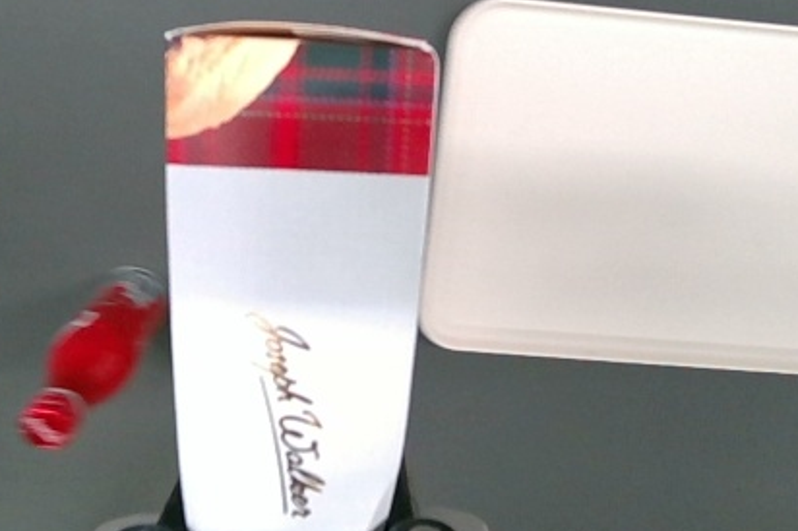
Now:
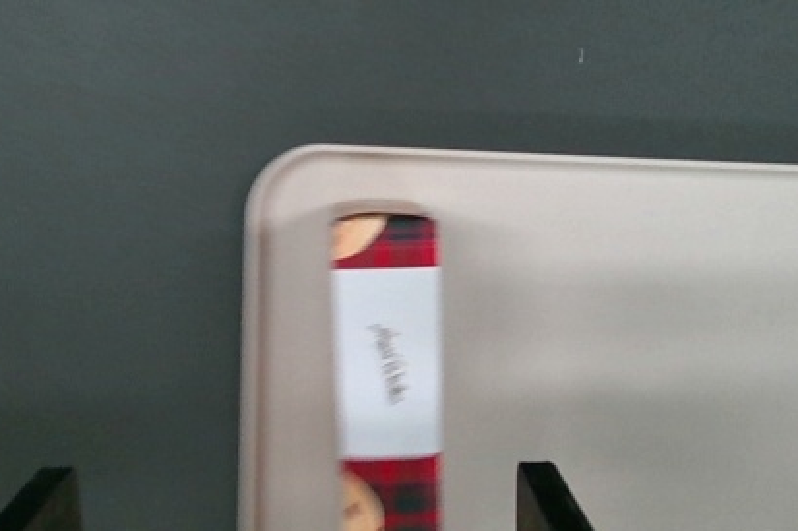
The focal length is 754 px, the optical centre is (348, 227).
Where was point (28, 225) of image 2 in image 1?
hidden
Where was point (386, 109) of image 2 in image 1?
out of view
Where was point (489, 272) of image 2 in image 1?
[605, 92]
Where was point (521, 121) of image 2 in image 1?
out of view
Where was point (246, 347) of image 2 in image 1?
[437, 136]
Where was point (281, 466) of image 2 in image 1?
[451, 218]
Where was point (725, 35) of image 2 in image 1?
out of view
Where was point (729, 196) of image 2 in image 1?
[771, 48]
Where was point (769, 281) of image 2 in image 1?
[790, 108]
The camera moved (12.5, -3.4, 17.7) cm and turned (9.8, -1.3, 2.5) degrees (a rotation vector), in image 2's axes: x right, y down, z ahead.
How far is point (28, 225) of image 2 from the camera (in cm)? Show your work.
Same point in image 1: hidden, so can't triangulate
Estimated depth ≈ 35.9 cm
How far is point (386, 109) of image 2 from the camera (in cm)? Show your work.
Same point in image 1: out of view, so can't triangulate
Estimated depth ≈ 35.2 cm
